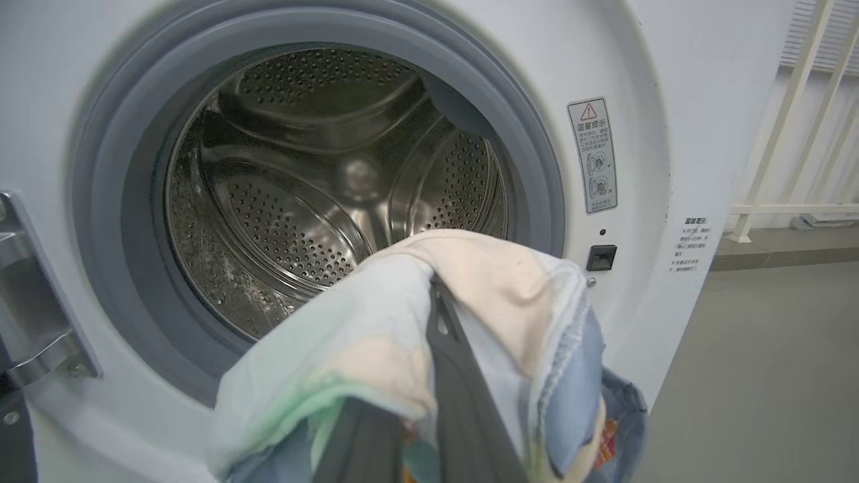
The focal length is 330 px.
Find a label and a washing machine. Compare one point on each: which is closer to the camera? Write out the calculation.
Label: pixel (588, 115), depth ≈ 22.8 cm
Washing machine: pixel (243, 138), depth ≈ 51.6 cm
Compare the depths: 22.8 < 51.6
Closer to the camera: label
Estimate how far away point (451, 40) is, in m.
0.19
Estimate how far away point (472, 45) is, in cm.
20.0
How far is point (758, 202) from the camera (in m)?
1.27
